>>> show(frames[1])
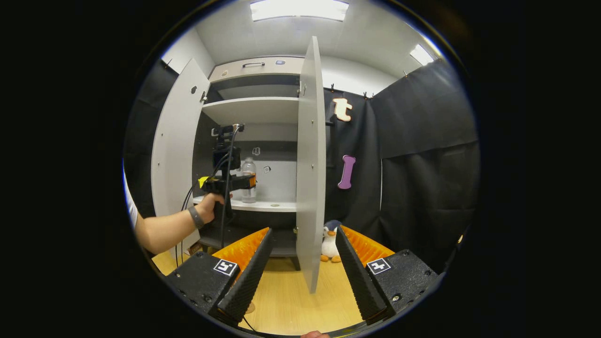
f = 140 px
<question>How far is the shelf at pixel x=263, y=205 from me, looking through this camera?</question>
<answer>I'd say 53.2 centimetres.</answer>
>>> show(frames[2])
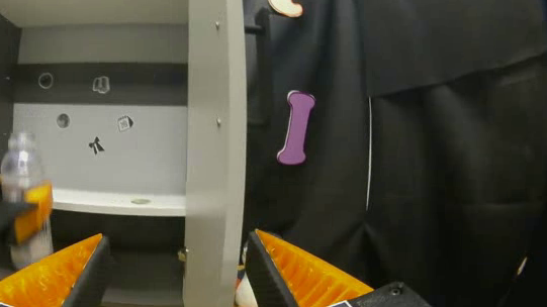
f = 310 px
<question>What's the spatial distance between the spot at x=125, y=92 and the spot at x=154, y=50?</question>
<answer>14.5 centimetres or so.</answer>
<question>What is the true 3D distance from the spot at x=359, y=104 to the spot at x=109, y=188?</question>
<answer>It's about 100.8 centimetres.</answer>
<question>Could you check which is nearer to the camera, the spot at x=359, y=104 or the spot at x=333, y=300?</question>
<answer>That's the spot at x=333, y=300.</answer>
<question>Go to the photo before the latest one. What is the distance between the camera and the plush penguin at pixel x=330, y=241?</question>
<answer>I'd say 57.9 centimetres.</answer>
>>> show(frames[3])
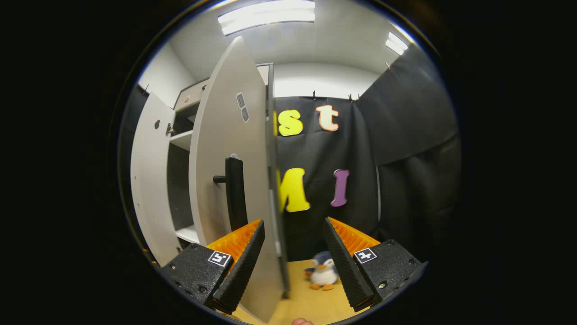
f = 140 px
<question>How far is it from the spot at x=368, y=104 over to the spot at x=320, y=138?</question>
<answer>~59.4 centimetres</answer>
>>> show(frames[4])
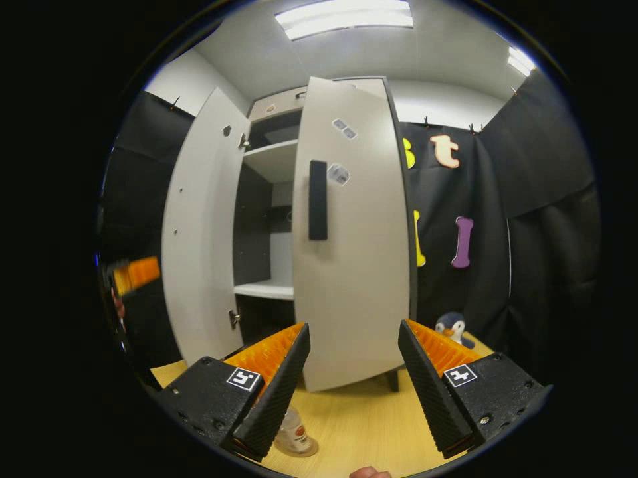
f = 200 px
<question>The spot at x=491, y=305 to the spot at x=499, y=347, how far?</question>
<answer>Around 38.6 centimetres, point to point.</answer>
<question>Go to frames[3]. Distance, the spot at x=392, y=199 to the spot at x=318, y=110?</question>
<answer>Roughly 98.1 centimetres in a straight line.</answer>
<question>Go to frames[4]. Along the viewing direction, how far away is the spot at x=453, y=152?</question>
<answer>Looks like 89.0 centimetres.</answer>
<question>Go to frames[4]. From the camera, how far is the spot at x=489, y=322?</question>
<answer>Depth: 72.6 centimetres.</answer>
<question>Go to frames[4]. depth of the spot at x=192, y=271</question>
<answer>40.5 centimetres from the camera.</answer>
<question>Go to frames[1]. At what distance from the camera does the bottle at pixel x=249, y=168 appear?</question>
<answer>About 63.8 centimetres from the camera.</answer>
